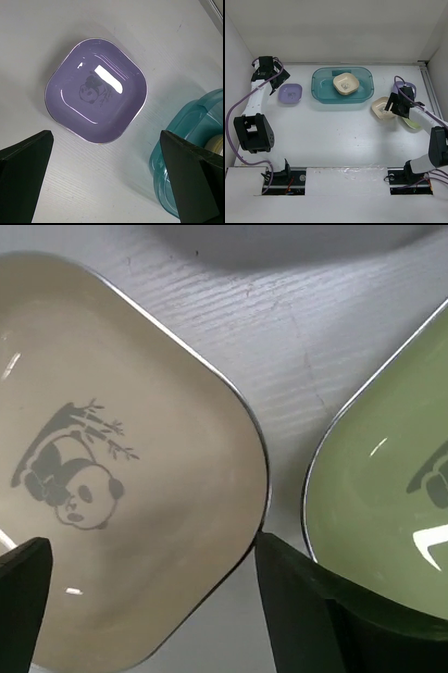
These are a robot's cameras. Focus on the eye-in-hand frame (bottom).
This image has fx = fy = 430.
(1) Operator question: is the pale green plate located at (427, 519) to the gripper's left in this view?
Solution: nope
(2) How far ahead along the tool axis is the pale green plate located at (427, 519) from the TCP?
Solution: Approx. 19 millimetres.
